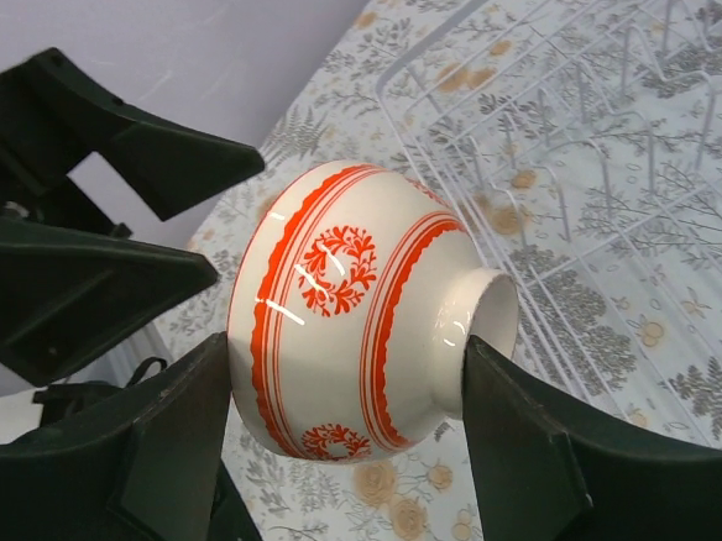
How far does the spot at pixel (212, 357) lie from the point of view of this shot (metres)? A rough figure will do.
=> Around 0.12 m.
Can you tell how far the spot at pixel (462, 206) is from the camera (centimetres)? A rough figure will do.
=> Roughly 44 cm from the viewpoint.
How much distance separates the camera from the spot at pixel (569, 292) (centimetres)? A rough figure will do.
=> The camera is 35 cm from the spot at pixel (569, 292).
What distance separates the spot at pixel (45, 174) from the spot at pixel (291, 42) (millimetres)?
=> My estimate is 558 mm.
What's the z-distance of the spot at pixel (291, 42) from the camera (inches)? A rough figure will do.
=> The depth is 28 in.
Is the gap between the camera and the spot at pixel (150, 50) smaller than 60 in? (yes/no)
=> Yes.
